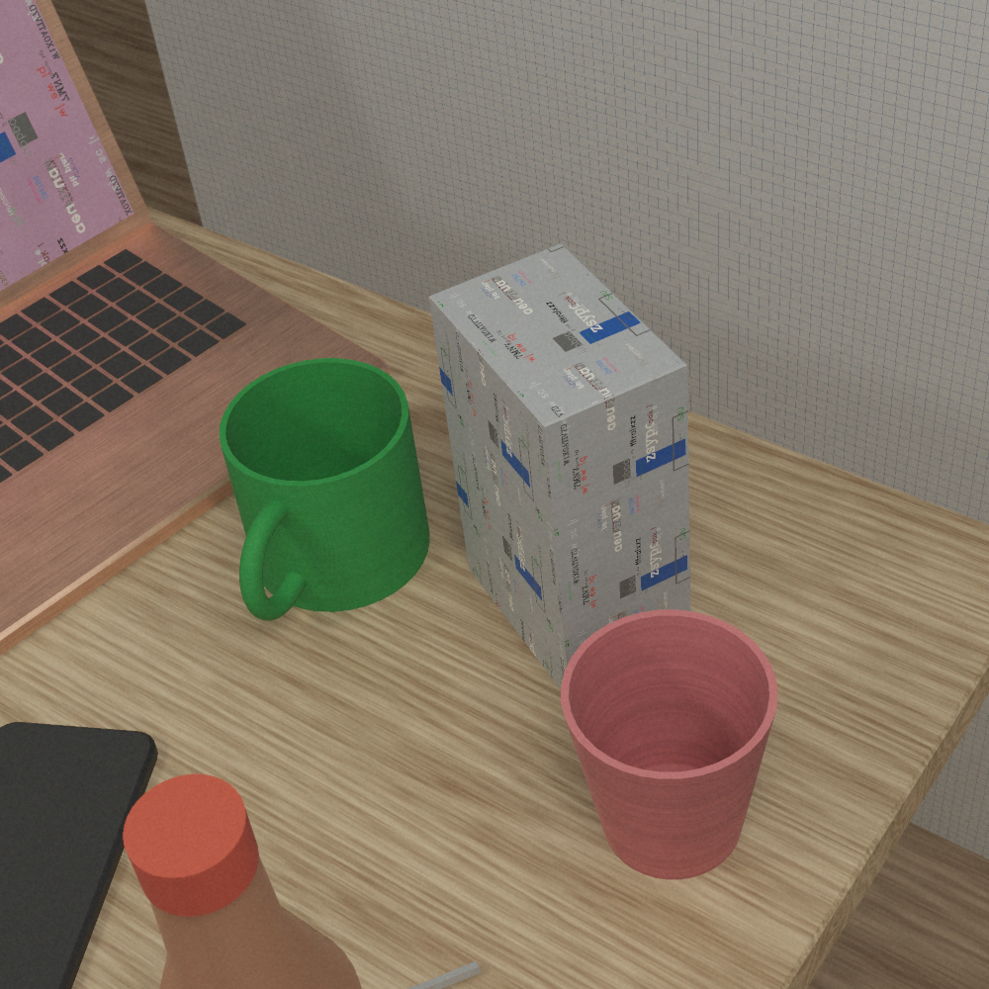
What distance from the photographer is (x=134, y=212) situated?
3.204 ft

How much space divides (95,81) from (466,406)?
6.637 feet

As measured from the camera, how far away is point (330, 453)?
80.5 cm

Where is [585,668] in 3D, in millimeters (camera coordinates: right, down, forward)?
(35, 66, 630)

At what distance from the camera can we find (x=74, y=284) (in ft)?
3.096

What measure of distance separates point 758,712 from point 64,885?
0.281 metres

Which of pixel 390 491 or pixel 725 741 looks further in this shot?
pixel 390 491

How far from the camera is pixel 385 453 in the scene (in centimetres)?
71.8

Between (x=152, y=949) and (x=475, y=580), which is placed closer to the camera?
(x=152, y=949)

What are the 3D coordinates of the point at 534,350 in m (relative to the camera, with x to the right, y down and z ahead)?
(0.015, -0.055, 0.633)

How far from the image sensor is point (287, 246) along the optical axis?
58.10 inches

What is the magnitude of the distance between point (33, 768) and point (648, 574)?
272mm

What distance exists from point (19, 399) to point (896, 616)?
1.512ft

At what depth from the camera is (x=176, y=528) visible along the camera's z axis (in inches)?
31.75

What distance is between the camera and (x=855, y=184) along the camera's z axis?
3.490 ft

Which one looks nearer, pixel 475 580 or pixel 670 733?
pixel 670 733

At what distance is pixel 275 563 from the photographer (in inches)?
29.59
